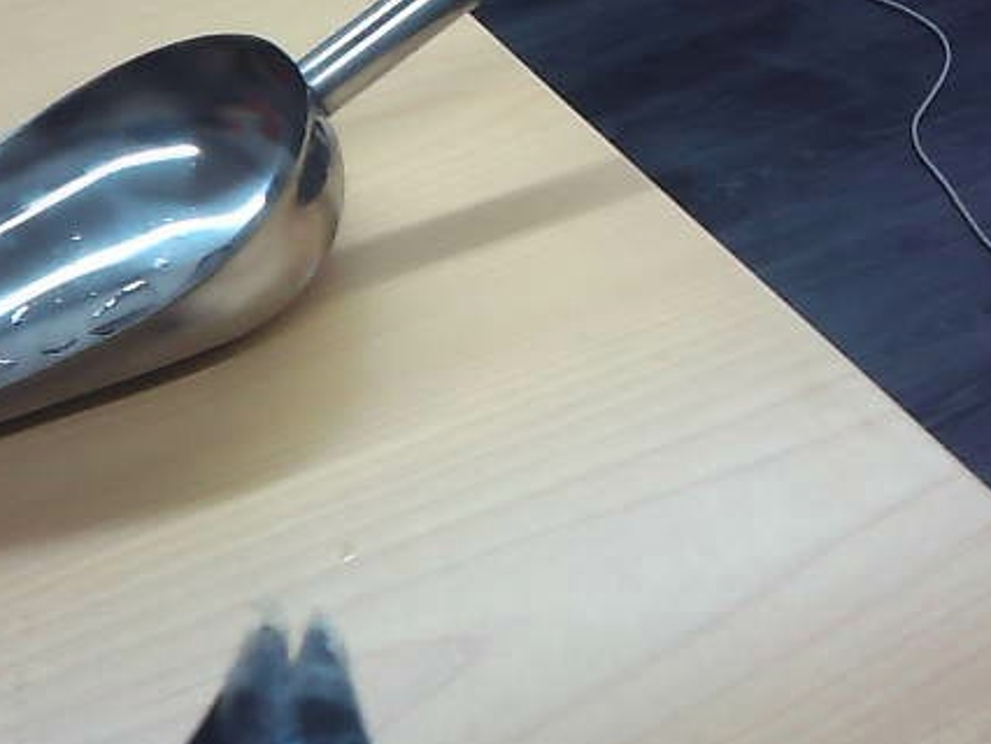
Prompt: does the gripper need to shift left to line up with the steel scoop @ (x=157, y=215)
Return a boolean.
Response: true

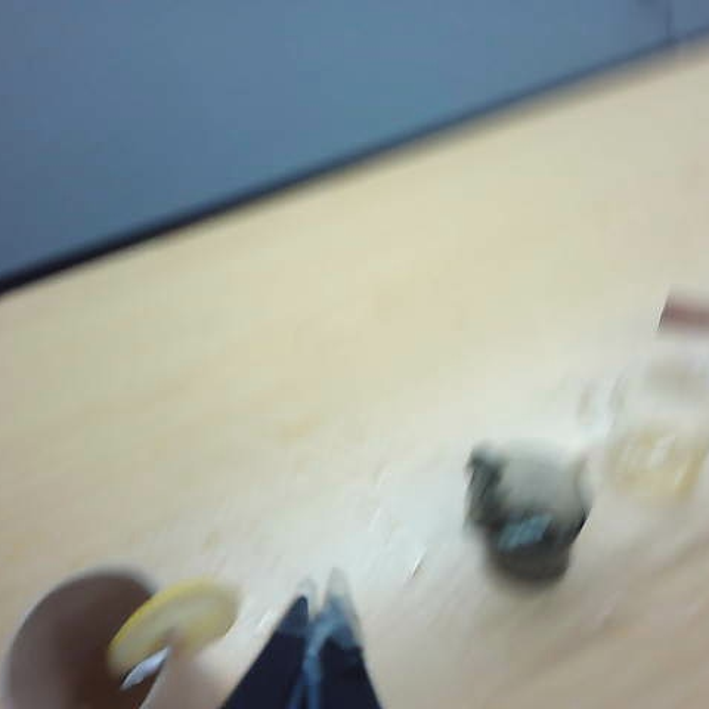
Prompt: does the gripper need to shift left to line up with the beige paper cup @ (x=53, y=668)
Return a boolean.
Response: true

